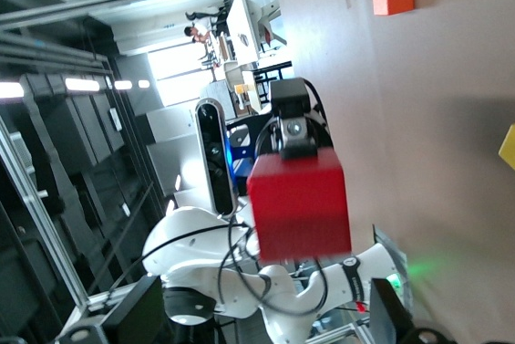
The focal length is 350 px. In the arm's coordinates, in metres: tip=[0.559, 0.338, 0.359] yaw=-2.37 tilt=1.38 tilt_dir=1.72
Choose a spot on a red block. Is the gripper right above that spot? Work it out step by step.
Red block: pixel (297, 194)
Where the gripper would land: right of the image
Gap right in the image ≈ -0.055 m
Gap up in the image ≈ -0.037 m
Image right, in the arm's axes = (cos(yaw), sin(yaw)) = (cos(-2.37), sin(-2.37)) = (-0.717, -0.697)
Image up, in the arm's axes = (-sin(yaw), cos(yaw)) = (0.697, -0.717)
Move = gap right × image right + gap up × image up = -0.055 × (-0.717, -0.697) + (-0.037) × (0.697, -0.717) = (0.014, 0.065) m
New position = tip + move = (0.559, 0.338) + (0.014, 0.065) = (0.573, 0.403) m
Distance to move = √(0.014² + 0.065²) = 0.066 m
Lined up (within 0.02 m)? 0.066 ≥ 0.02, so no
